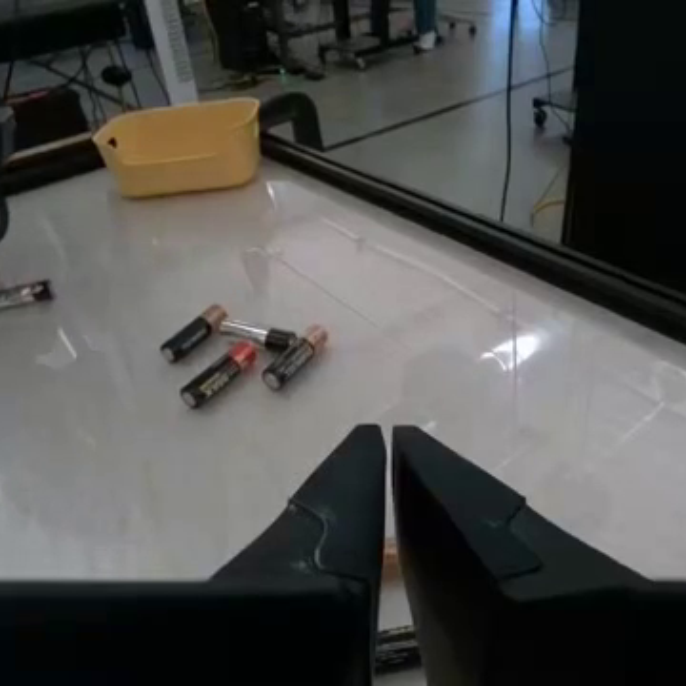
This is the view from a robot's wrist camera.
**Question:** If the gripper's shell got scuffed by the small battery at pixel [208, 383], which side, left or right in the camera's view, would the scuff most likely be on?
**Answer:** Left.

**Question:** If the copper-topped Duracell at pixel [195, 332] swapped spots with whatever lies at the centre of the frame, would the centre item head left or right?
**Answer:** Left.

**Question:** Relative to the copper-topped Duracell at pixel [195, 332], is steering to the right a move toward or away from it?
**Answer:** Away from.

